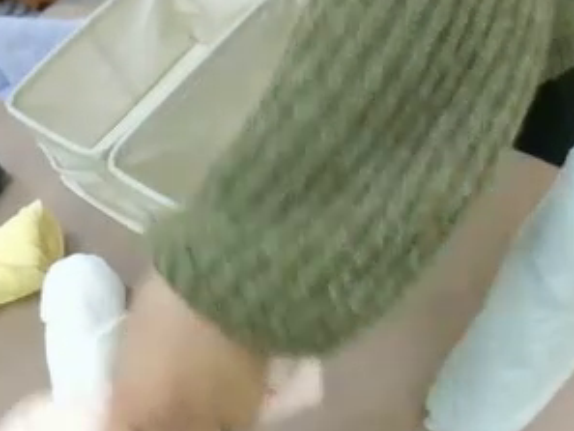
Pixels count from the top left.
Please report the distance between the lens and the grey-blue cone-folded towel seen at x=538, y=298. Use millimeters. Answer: 449 millimeters from the camera.
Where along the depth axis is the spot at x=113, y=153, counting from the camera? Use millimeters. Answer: The spot at x=113, y=153 sits about 637 millimeters away.
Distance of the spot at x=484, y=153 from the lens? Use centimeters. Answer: I'd say 30.3 centimeters.
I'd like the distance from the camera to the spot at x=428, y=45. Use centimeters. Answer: It's roughly 28.8 centimeters from the lens.
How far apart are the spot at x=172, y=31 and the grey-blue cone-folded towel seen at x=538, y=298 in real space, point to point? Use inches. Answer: Close to 24.6 inches.
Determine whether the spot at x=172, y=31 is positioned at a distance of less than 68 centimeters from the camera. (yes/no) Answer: No
